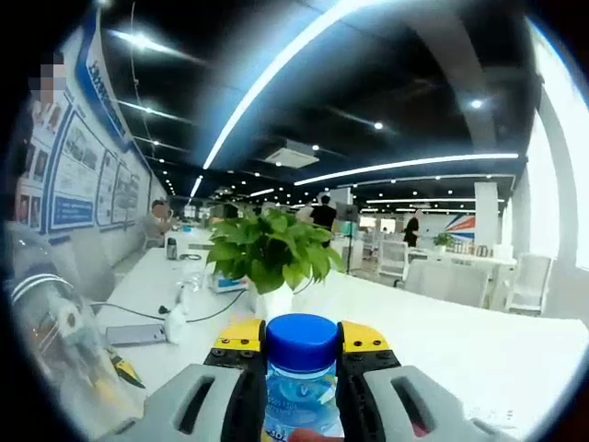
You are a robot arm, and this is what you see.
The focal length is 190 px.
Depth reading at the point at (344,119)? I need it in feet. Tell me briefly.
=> Its depth is about 9.1 ft.
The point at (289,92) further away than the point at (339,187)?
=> No.
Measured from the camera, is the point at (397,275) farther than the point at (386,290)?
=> Yes.
